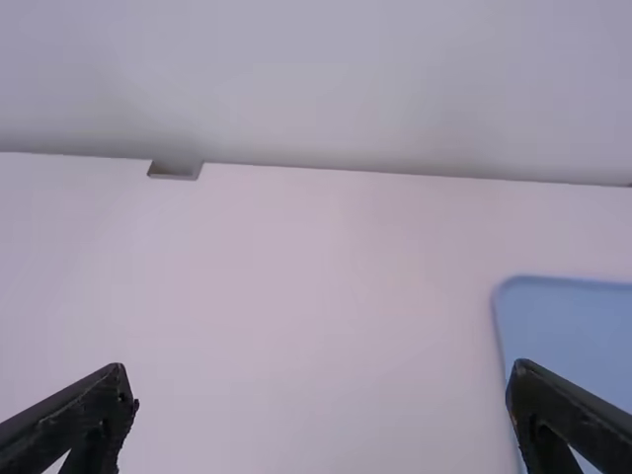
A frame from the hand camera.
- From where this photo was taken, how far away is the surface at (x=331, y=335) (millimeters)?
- ~354 millimeters
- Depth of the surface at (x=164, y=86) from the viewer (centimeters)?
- ~43.0 centimeters
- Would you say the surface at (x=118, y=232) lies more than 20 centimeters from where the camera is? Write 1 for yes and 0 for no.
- 1
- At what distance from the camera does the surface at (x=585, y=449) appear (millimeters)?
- ~68 millimeters
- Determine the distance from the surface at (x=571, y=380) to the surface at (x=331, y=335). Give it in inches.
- ~8.3 inches
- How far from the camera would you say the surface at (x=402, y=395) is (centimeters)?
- ~32.3 centimeters
